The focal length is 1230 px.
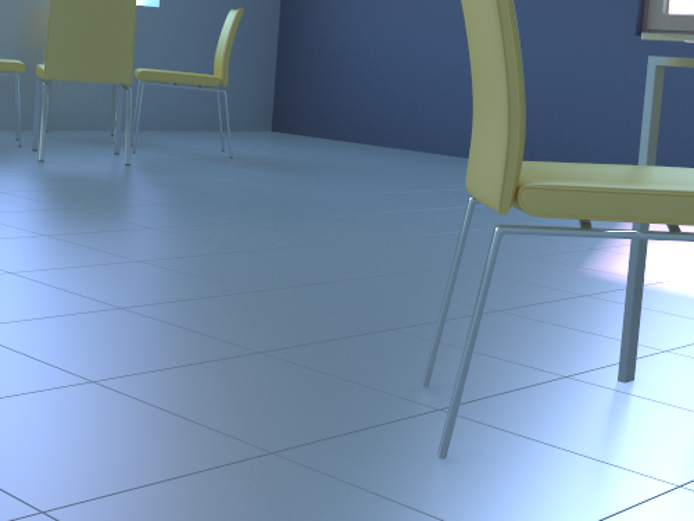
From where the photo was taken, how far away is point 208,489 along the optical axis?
1.47 m

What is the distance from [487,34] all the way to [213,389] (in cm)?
69

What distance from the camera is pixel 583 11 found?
6.22m

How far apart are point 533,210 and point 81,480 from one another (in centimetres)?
65

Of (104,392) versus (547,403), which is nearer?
(104,392)

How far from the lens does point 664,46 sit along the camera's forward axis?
5943mm

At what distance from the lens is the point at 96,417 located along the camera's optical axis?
67.0 inches

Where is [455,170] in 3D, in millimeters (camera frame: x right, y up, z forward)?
(528, 440, 5988)

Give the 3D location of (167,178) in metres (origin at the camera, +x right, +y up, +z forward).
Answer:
(-0.69, 0.31, 4.67)

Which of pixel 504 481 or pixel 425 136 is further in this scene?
pixel 425 136

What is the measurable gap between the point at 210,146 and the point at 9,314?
4.08m

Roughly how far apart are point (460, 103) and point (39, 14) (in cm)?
232

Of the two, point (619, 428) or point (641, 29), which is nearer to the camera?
point (619, 428)

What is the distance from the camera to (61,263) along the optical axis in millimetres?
2796

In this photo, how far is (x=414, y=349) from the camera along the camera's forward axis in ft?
7.39

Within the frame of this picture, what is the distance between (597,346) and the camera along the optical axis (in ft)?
7.86

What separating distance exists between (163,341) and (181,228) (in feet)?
4.34

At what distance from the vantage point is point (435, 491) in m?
1.53

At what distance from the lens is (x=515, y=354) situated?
2272mm

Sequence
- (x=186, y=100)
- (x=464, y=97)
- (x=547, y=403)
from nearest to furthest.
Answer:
(x=547, y=403), (x=464, y=97), (x=186, y=100)

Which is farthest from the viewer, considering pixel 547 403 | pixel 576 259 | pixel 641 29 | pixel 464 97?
pixel 464 97

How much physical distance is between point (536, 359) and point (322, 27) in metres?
5.42

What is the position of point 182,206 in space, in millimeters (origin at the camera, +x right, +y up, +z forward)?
(-526, 173, 3920)
